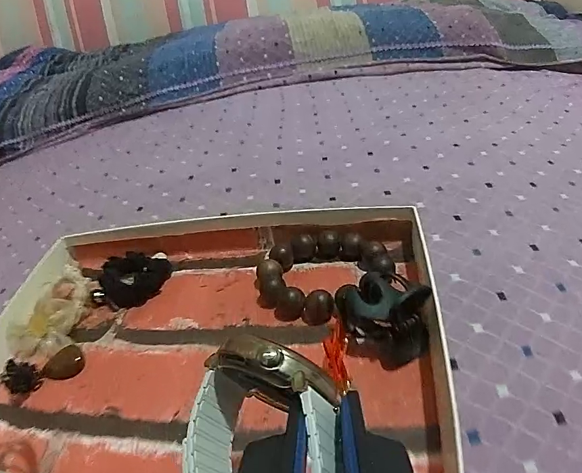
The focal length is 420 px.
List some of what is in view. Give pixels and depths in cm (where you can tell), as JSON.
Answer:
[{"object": "tray", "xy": [437, 306]}, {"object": "watch", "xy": [264, 373], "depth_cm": 12.0}]

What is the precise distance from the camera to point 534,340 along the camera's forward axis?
226mm

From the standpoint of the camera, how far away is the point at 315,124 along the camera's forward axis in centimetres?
60.3

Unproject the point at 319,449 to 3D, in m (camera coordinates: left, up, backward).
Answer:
(-0.007, -0.052, -0.093)

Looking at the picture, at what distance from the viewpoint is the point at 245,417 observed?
21.5 cm

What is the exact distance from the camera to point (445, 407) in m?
0.18

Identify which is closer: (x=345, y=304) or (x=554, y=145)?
(x=345, y=304)

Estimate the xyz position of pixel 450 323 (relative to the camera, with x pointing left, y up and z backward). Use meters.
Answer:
(-0.103, -0.054, -0.252)

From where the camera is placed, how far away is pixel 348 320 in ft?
0.78

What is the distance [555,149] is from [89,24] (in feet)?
5.20

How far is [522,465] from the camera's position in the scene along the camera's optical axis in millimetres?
162

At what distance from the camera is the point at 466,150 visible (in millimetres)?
460

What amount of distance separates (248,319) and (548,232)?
0.857 ft

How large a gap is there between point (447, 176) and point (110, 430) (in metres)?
0.38

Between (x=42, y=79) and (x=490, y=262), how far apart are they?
1327 millimetres

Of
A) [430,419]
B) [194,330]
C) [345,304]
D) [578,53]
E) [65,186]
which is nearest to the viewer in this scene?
[430,419]

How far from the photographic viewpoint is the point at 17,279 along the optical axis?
396 mm

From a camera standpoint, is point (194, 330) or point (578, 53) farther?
point (578, 53)
